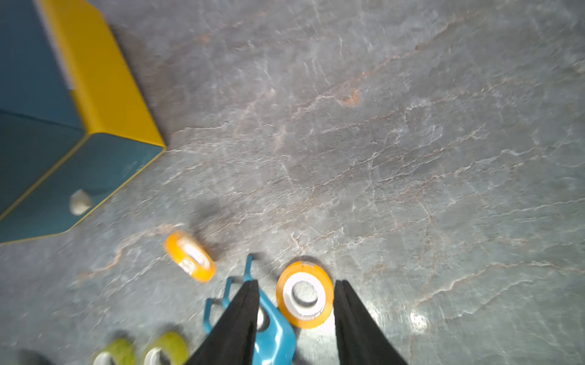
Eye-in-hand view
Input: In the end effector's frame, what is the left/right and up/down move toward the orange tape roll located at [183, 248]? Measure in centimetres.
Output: 10.2 cm left, then 5.1 cm down
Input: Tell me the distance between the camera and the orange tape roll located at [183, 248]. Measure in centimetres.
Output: ~18.8 cm
